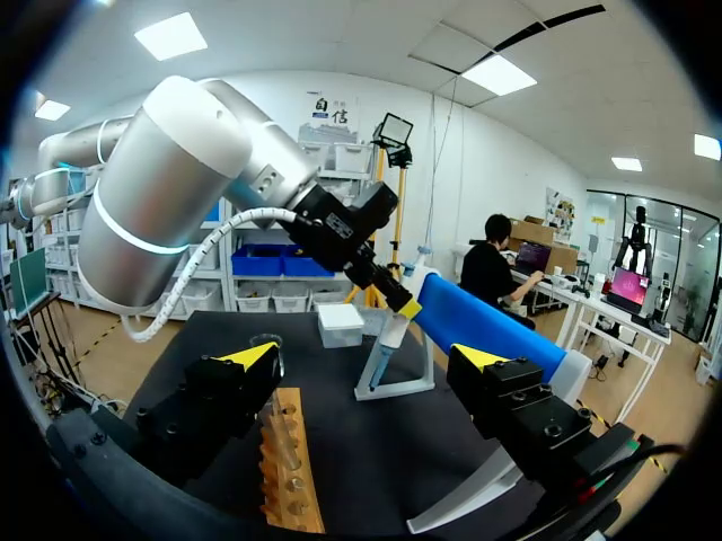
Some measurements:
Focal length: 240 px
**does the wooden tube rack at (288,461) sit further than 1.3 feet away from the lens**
Nope

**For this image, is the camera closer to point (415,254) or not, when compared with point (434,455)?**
Nope

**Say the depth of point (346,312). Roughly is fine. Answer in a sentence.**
Point (346,312) sits about 2 feet away.

